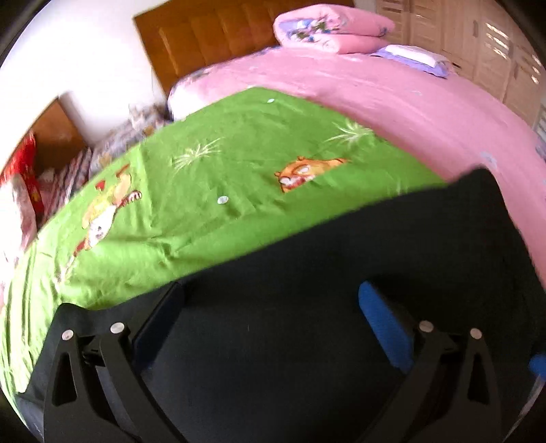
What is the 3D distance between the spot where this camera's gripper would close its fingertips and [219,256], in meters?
0.043

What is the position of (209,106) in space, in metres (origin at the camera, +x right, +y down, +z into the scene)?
(-0.112, -0.214, 0.322)

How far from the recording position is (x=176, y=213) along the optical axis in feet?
0.597

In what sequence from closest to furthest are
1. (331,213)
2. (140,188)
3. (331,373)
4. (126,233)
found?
(331,373) → (331,213) → (126,233) → (140,188)

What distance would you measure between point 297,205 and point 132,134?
110.0cm

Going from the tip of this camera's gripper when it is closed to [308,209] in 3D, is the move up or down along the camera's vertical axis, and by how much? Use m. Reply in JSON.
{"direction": "up", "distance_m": 0.048}

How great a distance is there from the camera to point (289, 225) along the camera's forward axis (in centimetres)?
15.5

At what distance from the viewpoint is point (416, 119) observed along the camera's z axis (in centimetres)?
38.1

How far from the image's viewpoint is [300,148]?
0.206m

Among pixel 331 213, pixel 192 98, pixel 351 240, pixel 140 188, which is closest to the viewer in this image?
pixel 351 240

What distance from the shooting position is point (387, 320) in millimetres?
73

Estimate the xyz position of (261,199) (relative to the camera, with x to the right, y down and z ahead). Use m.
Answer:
(-0.009, -0.022, 0.173)

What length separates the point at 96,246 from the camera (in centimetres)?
17.9

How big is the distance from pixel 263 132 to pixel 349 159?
109mm

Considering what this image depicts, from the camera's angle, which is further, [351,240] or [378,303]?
[351,240]

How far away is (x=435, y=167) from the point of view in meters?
0.293

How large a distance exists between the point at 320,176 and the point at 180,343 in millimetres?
164

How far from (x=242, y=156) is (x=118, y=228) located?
15.7 cm

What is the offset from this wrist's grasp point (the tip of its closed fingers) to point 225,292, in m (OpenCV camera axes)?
(-0.025, 0.001, -0.023)

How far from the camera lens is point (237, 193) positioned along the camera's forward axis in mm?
182

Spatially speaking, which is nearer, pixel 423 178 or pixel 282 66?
pixel 423 178

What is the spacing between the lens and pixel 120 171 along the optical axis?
25.6 cm

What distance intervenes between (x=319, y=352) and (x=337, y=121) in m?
0.244

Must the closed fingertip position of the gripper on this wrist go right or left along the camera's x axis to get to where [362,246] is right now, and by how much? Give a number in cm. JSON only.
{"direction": "right", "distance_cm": 5.1}

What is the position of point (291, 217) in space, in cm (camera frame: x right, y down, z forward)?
(1.5, -0.6, 15.8)

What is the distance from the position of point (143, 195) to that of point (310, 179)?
18.2cm

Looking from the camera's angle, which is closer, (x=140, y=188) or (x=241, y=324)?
(x=241, y=324)
